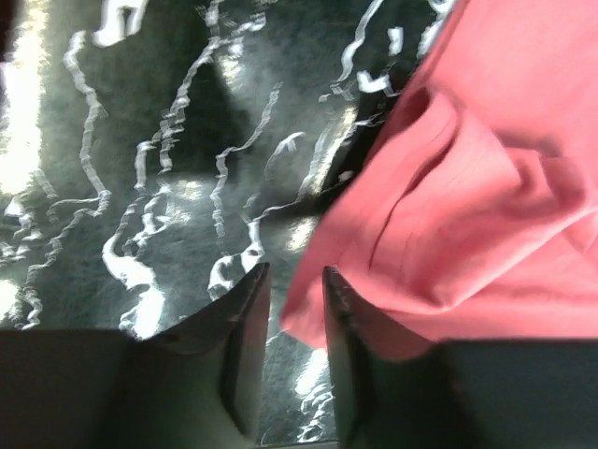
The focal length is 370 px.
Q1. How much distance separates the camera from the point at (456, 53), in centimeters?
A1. Looks like 18cm.

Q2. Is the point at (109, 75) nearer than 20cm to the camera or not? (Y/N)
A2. Y

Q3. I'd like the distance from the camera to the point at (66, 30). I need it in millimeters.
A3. 125mm.

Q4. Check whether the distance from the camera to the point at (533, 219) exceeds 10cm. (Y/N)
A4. Y

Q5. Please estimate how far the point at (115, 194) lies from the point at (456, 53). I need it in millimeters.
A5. My estimate is 175mm.

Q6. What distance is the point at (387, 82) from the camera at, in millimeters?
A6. Approximately 176mm.

